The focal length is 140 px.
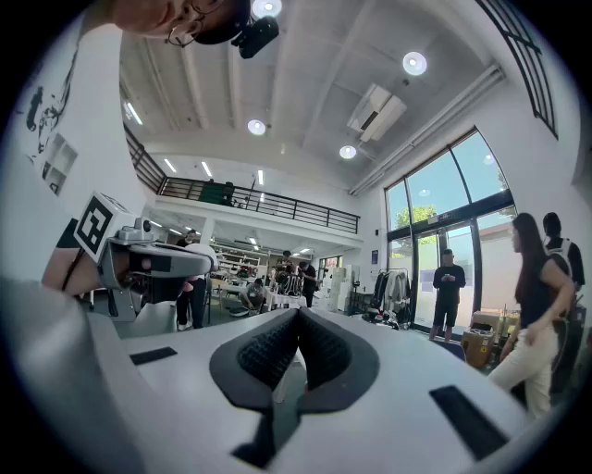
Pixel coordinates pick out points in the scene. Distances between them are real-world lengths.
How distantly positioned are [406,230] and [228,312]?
238.57 inches

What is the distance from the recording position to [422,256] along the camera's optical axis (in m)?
3.369

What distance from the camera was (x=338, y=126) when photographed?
14.914ft

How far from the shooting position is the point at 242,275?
489.4 centimetres

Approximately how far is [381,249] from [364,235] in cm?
126.4

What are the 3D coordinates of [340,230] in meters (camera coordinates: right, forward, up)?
(1.858, 5.869, 0.370)

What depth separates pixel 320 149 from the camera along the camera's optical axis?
18.997 ft

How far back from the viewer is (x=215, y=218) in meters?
4.960

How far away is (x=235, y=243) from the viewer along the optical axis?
26.349ft

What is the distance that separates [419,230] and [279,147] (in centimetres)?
660.7

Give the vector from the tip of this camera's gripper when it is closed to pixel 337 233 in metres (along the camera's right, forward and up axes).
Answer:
(1.689, 5.730, 0.301)

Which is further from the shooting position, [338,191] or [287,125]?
[338,191]

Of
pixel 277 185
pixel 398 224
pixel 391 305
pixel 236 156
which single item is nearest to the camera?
pixel 391 305

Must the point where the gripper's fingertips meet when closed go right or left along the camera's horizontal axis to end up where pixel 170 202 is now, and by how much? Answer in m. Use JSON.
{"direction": "left", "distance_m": 5.308}

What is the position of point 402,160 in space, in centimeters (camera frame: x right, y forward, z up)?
(383.3, 399.6, 288.4)

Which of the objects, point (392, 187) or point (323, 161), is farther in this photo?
point (323, 161)

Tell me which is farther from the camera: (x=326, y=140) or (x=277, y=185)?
(x=277, y=185)

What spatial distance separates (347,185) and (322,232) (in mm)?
3013

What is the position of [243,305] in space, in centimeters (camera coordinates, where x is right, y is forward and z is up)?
(-166.7, 392.9, -204.9)

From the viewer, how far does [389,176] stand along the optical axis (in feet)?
15.321

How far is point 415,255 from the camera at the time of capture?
3.560m

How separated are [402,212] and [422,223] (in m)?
1.032

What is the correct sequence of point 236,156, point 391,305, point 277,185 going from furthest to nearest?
1. point 277,185
2. point 236,156
3. point 391,305

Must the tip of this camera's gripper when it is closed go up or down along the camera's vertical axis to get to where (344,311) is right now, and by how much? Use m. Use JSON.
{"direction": "down", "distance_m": 3.017}

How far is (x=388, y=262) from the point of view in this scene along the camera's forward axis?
4.701 metres

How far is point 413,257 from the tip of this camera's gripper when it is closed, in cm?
501.7

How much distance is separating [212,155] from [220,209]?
3.134 m
